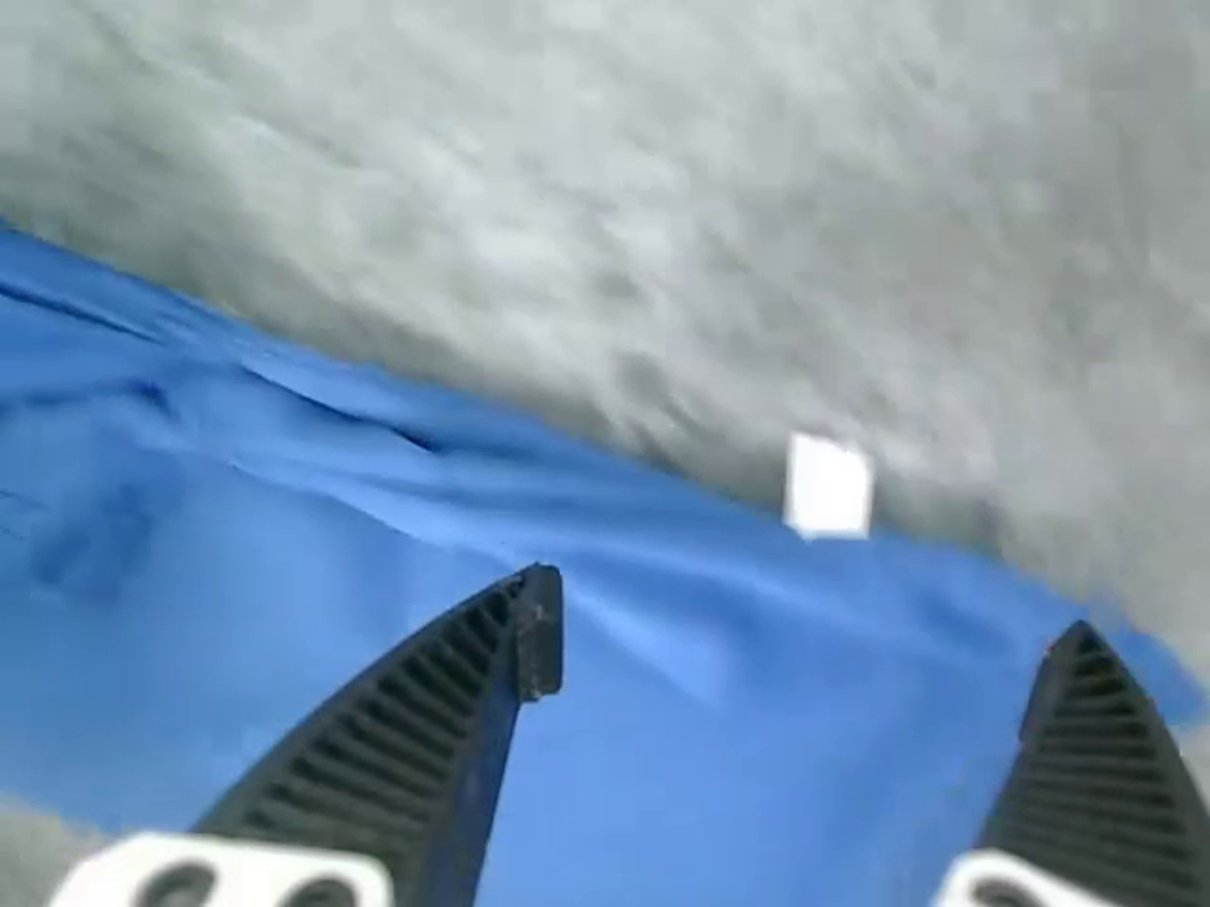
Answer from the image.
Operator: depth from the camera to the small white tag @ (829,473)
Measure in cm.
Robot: 16.8 centimeters
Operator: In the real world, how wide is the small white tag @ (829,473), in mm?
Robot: 17 millimeters
